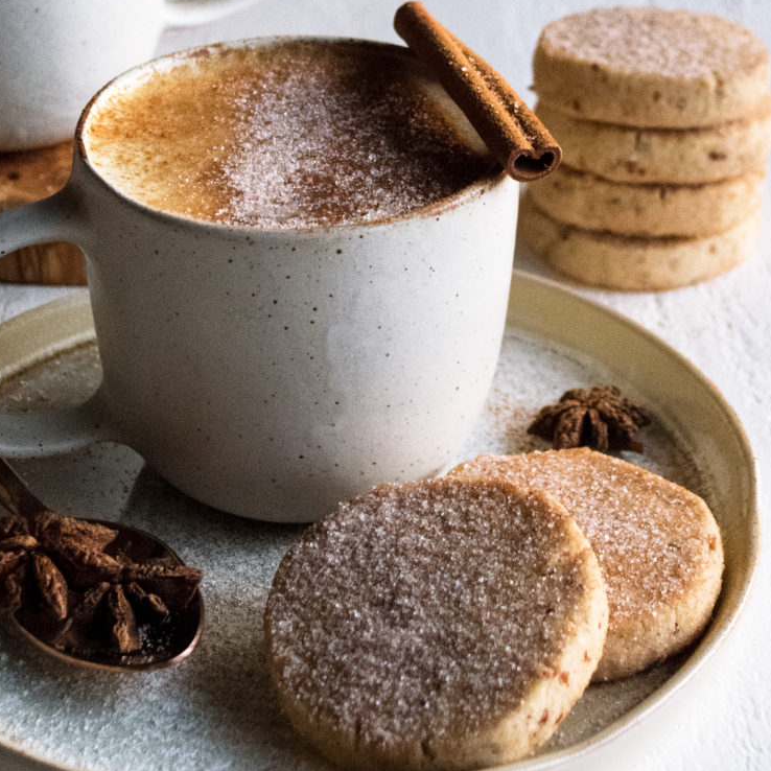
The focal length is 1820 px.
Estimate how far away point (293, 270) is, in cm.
31.9
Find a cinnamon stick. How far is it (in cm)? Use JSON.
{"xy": [480, 95], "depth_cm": 34.5}
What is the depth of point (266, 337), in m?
0.327
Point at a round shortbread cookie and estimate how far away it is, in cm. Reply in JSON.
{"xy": [434, 627], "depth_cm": 31.0}
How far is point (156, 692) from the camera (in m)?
0.323
